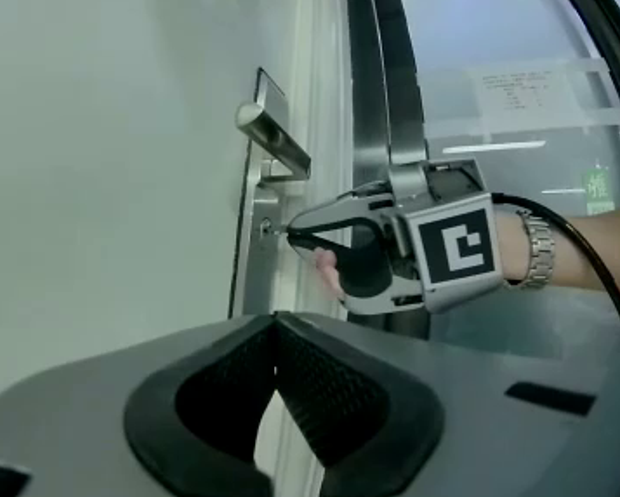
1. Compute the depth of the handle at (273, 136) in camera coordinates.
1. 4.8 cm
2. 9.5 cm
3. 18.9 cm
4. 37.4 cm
3. 18.9 cm
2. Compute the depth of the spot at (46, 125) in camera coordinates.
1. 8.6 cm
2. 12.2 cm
1. 8.6 cm
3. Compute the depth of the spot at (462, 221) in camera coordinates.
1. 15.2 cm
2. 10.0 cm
1. 15.2 cm
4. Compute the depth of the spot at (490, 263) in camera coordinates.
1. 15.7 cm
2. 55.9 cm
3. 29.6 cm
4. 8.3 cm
1. 15.7 cm
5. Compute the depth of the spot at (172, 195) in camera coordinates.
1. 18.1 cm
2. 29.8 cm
1. 18.1 cm
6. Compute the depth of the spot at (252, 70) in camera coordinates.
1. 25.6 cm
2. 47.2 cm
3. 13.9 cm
1. 25.6 cm
